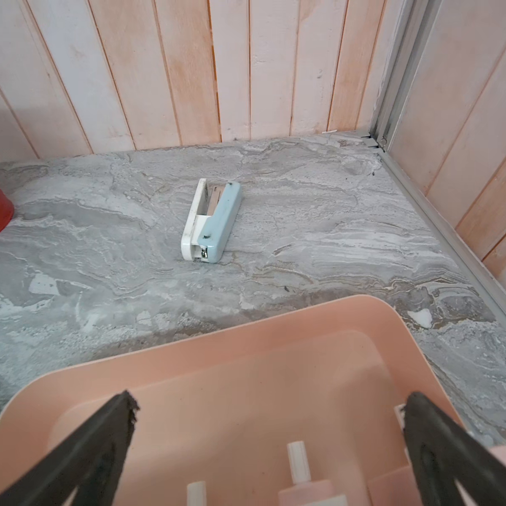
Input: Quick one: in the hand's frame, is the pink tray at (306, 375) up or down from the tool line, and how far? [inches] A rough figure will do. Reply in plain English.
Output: The gripper's vertical error to the pink tray at (306, 375), expressed in its own frame, is 4 inches down.
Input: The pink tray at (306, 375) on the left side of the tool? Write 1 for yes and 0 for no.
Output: 0
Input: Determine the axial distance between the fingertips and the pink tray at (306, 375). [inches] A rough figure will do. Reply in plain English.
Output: The pink tray at (306, 375) lies ahead of the gripper tips, along the gripper axis, by 4 inches.
